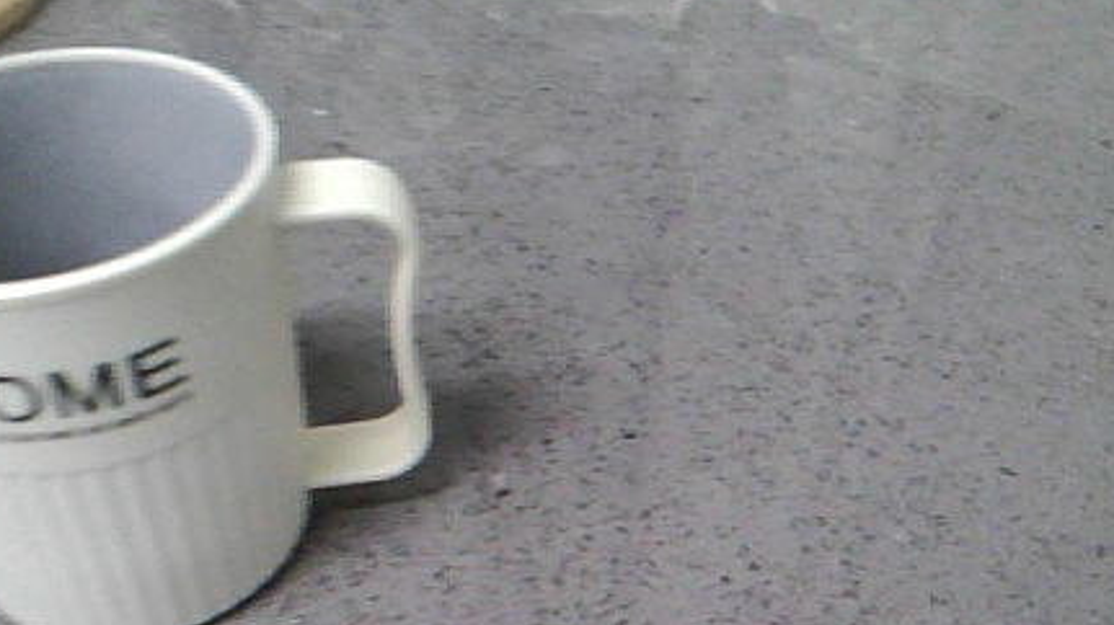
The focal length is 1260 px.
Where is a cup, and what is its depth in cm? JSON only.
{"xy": [34, 238], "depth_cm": 26.3}
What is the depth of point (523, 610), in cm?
26.6
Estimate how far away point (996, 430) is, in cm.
30.3
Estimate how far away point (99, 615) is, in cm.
25.2
